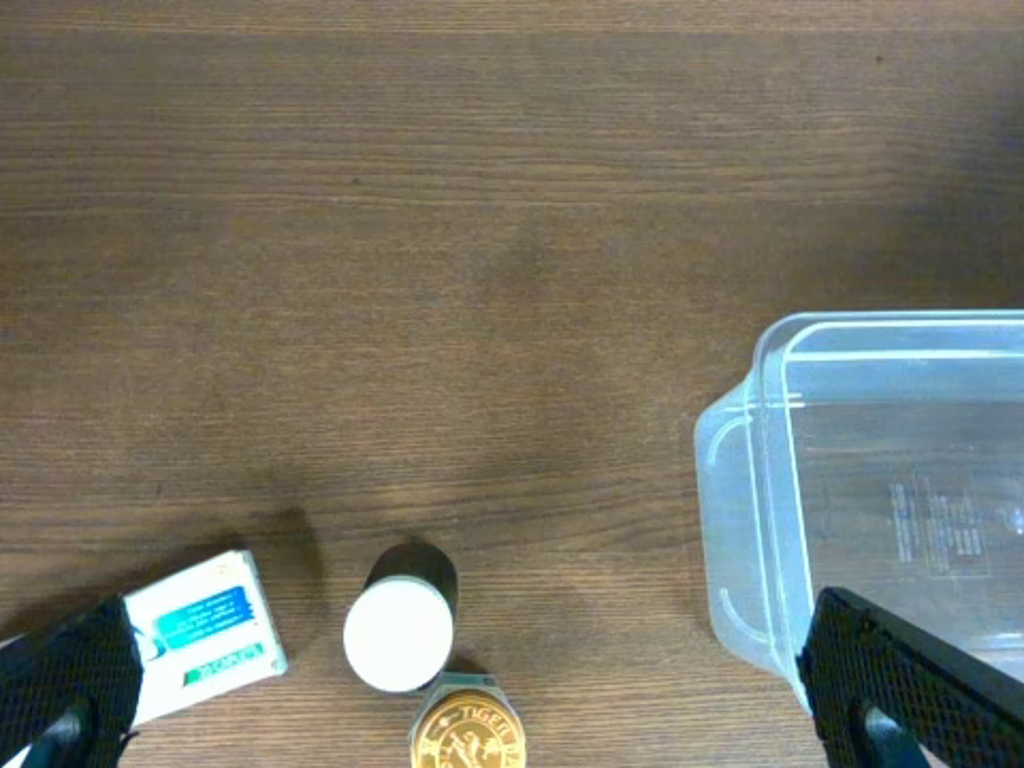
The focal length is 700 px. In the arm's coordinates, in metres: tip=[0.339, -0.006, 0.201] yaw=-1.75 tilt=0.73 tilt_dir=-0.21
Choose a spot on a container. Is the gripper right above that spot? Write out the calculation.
Container: pixel (929, 444)
Where the gripper would land: (460, 606)
Gap right in the picture ≈ 0.222 m
Gap up in the picture ≈ 0.072 m
Picture right, in the arm's axes = (cos(yaw), sin(yaw)) = (cos(-1.75), sin(-1.75)) = (-0.178, -0.984)
Picture up, in the arm's axes = (-sin(yaw), cos(yaw)) = (0.984, -0.178)
Move = gap right × picture right + gap up × picture up = 0.222 × (-0.178, -0.984) + 0.072 × (0.984, -0.178) = (0.031, -0.231) m
Target = tip + move = (0.339, -0.006) + (0.031, -0.231) = (0.370, -0.237) m
Length of the move = √(0.031² + (-0.231)²) = 0.233 m
Lined up (within 0.02 m)? 0.233 ≥ 0.02, so no
